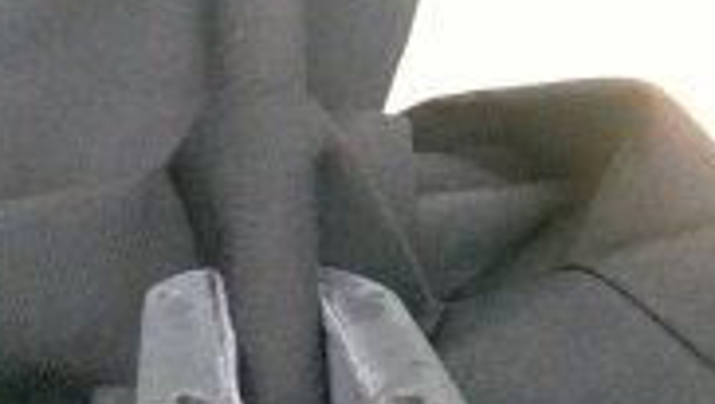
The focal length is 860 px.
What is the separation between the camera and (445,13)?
193mm

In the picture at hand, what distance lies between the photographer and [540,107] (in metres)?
0.156

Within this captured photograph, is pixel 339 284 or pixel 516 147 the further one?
pixel 516 147

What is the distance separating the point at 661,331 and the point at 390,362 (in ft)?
0.166

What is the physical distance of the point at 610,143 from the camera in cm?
15.3

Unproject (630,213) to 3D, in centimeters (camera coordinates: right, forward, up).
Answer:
(4.0, 14.1, -0.2)

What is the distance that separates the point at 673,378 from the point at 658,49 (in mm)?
96

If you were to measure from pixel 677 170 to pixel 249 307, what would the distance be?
2.98 inches

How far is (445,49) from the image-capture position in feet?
0.611

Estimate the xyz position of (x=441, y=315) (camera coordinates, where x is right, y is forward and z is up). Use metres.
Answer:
(0.012, 0.130, -0.017)

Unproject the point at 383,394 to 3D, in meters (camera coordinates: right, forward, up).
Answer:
(0.002, 0.080, -0.018)

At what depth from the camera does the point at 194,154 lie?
0.134 metres

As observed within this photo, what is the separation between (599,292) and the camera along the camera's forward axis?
0.128m

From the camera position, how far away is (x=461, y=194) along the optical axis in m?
0.145

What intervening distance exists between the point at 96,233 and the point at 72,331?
0.059 feet

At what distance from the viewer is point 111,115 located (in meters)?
0.156

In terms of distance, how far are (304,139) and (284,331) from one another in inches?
1.42

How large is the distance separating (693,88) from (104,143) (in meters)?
0.116

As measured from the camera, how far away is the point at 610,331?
12.2 cm
